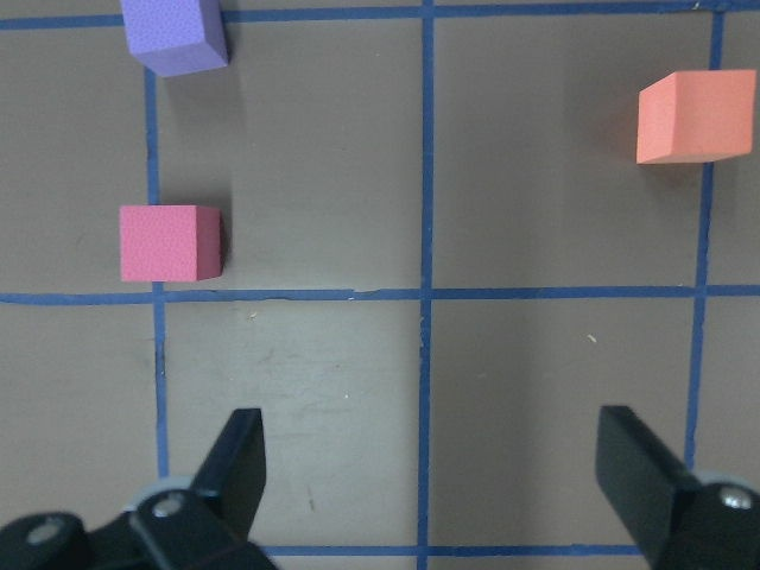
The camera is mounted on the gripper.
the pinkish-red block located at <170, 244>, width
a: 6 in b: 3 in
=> b
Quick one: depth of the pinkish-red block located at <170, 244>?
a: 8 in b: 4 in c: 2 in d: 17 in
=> d
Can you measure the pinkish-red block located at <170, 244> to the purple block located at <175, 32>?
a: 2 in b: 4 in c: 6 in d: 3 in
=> c
